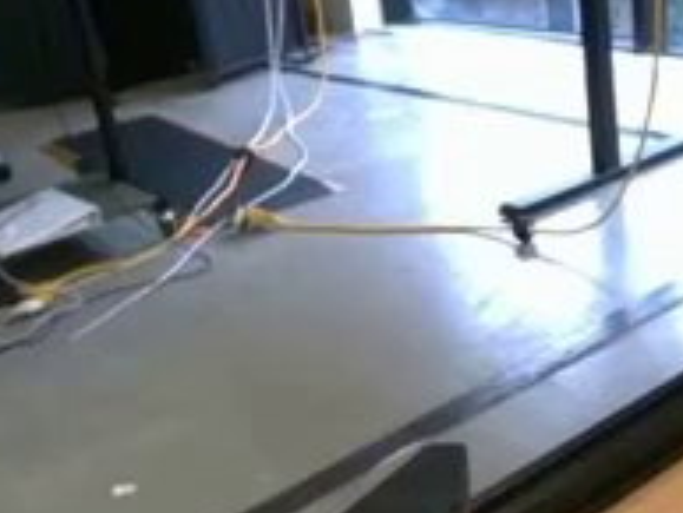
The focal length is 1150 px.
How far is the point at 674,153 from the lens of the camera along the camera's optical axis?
130.16 inches

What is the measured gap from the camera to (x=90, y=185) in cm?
355.7

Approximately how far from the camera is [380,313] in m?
2.61

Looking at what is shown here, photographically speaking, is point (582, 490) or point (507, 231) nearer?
point (582, 490)

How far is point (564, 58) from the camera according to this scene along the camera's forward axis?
4451 millimetres

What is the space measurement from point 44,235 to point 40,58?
128.4 cm

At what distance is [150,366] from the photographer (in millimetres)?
2533

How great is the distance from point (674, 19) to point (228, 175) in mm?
1694

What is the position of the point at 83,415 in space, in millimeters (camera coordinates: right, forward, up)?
(-507, 2368, -322)

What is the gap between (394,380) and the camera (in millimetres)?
2310

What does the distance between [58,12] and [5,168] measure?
2.014 feet

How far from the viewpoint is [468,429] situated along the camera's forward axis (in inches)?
82.21

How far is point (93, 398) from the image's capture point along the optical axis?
2430 millimetres

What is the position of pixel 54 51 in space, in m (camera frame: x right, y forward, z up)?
(-0.980, 4.184, 0.712)

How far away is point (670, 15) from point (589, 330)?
2053mm

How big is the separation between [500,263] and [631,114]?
1.11 m

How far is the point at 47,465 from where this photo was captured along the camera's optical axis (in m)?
2.21

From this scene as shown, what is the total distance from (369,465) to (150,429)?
492 mm

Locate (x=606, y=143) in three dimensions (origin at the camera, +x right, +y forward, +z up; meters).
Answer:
(0.768, 3.237, 0.324)
